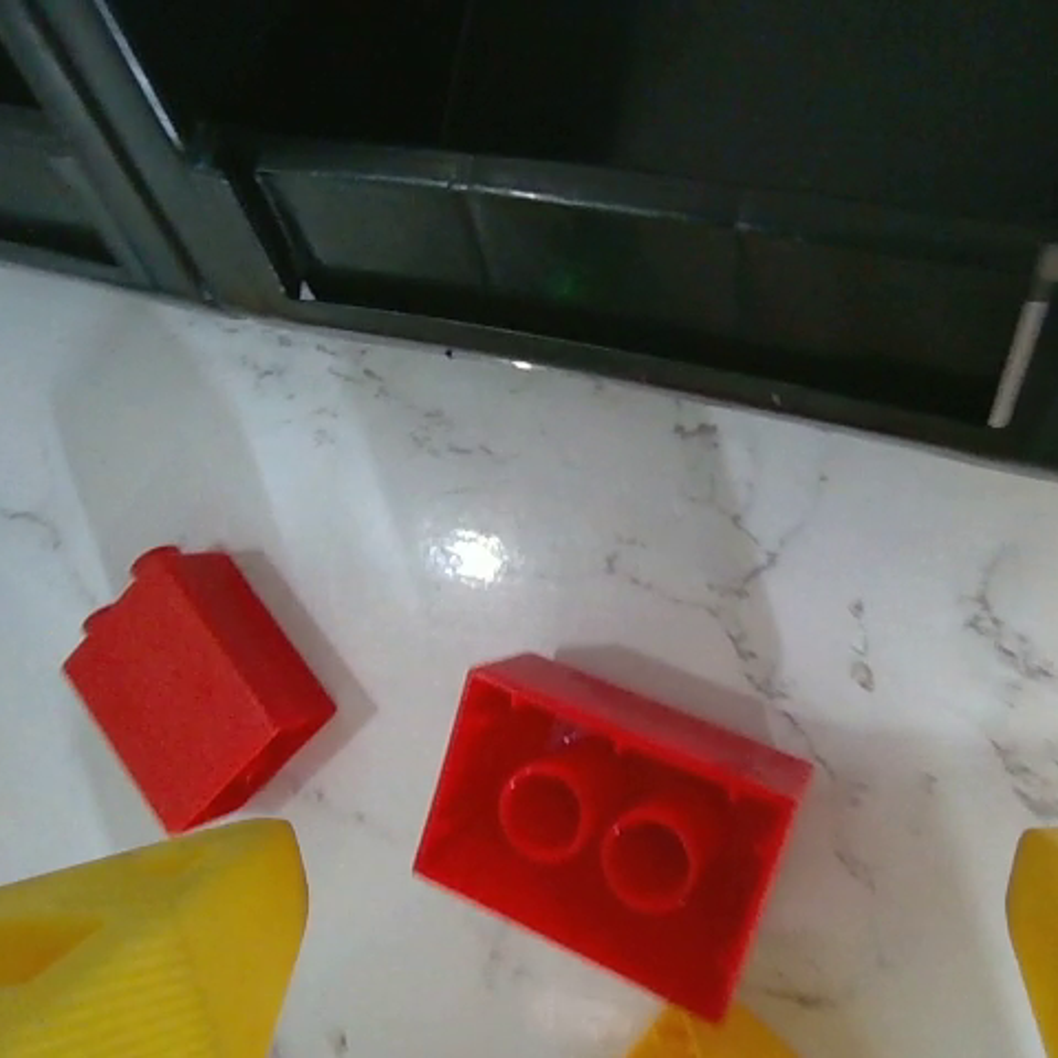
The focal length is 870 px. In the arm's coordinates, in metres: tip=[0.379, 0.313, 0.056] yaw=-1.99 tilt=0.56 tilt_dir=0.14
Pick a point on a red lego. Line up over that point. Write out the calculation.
Red lego: pixel (611, 821)
Where the gripper would land: (710, 816)
Gap right in the image ≈ -0.014 m
Gap up in the image ≈ -0.002 m
Image right, in the arm's axes = (cos(yaw), sin(yaw)) = (cos(-1.99), sin(-1.99)) = (-0.407, -0.913)
Image up, in the arm's axes = (-sin(yaw), cos(yaw)) = (0.913, -0.407)
Move = gap right × image right + gap up × image up = -0.014 × (-0.407, -0.913) + (-0.002) × (0.913, -0.407) = (0.004, 0.014) m
Goal = tip + move = (0.379, 0.313) + (0.004, 0.014) = (0.383, 0.327) m
Length of the move = √(0.004² + 0.014²) = 0.015 m
Lined up already (within 0.02 m)? 0.015 < 0.02, so yes
